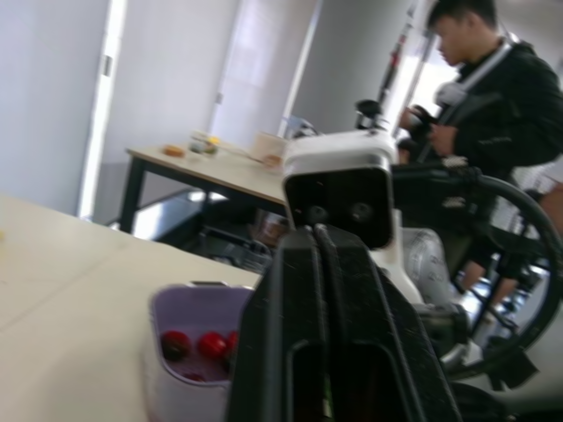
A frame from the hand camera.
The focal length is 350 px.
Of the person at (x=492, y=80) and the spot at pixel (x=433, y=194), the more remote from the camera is the person at (x=492, y=80).
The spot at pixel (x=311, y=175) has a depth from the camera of 14.0 cm.
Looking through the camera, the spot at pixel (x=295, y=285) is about 6.5 cm away.
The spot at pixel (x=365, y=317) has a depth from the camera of 6.0 cm.
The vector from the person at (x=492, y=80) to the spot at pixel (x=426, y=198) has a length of 108.1 cm.
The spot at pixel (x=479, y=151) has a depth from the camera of 96.1 cm.
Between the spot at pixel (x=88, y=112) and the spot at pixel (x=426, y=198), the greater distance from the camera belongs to the spot at pixel (x=88, y=112).
